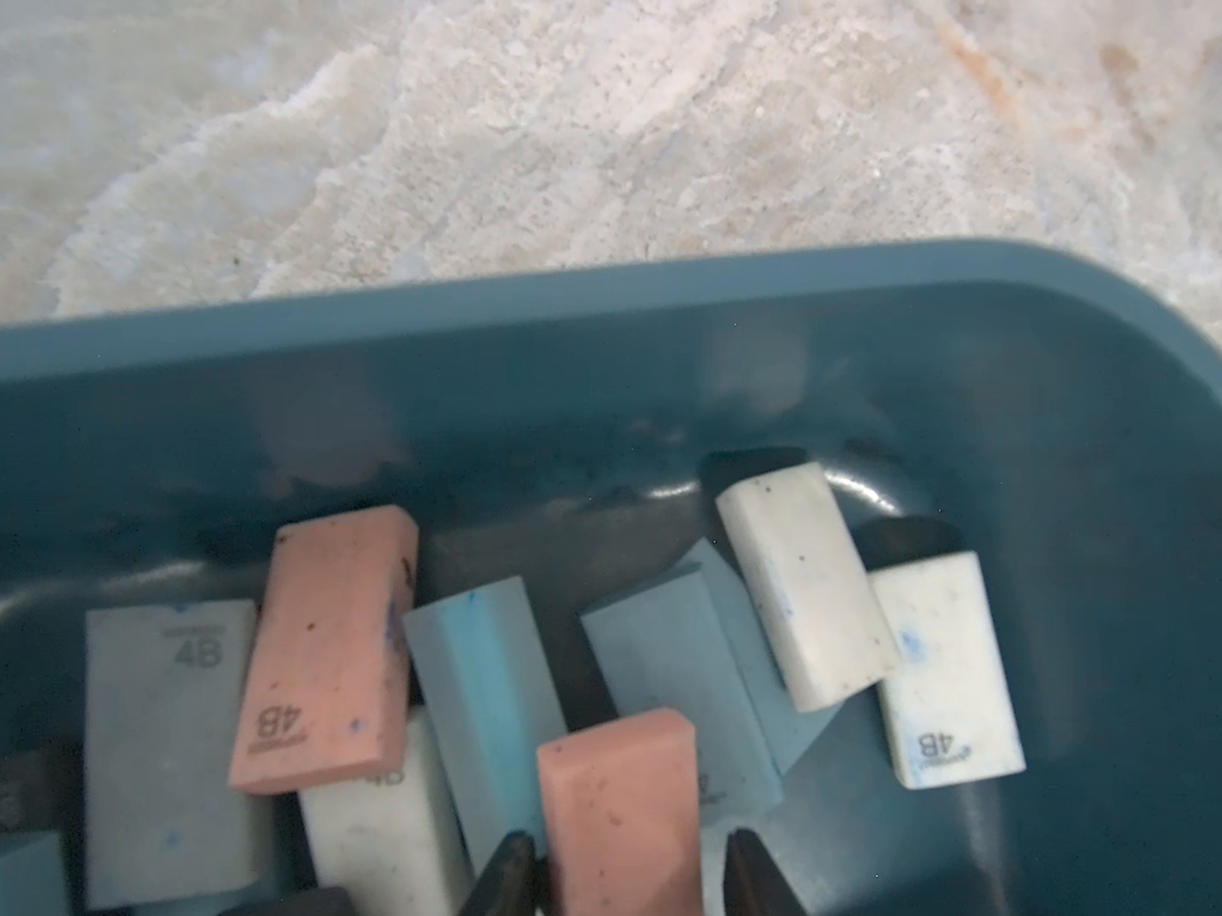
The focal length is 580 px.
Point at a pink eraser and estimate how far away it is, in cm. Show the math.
Location: (326, 693)
Endpoints: (315, 786), (334, 516)
Size in pixels = sqrt((334 - 315)^2 + (786 - 516)^2) = 271 px
Physical size ≈ 4.4 cm
Distance = focal length * physical size / size in pixels = 580 * 4.4 / 271 = 9.4 cm
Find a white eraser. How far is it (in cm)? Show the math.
Location: (950, 721)
Endpoints: (879, 686), (1000, 659)
Size in pixels = sqrt((1000 - 879)^2 + (686 - 659)^2) = 124 px
Physical size ≈ 2.5 cm
Distance = focal length * physical size / size in pixels = 580 * 2.5 / 124 = 11.7 cm
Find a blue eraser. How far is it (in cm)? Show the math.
Location: (475, 642)
Endpoints: (437, 741), (559, 707)
Size in pixels = sqrt((559 - 437)^2 + (741 - 707)^2) = 127 px
Physical size ≈ 2.1 cm
Distance = focal length * physical size / size in pixels = 580 * 2.1 / 127 = 9.6 cm
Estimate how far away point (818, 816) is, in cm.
12.9
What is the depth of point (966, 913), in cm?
13.2
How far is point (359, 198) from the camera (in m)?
0.127
